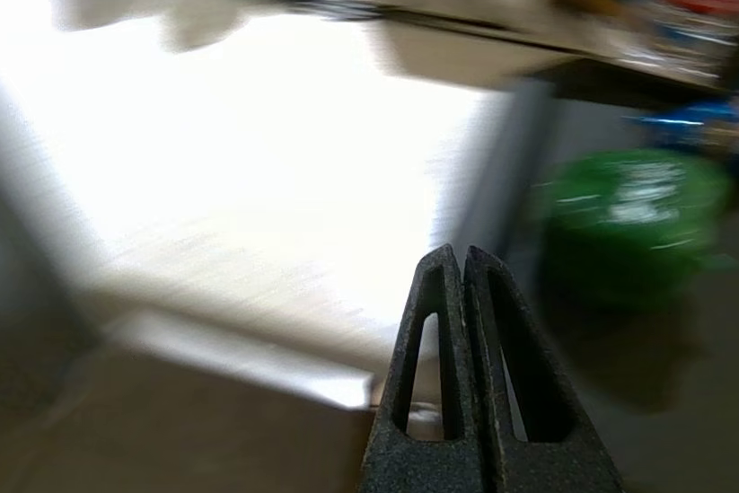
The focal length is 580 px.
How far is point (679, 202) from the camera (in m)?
0.265
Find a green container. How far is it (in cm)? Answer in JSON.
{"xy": [634, 218], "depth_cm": 26.1}
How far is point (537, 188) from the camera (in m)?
0.352
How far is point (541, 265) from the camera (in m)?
0.319
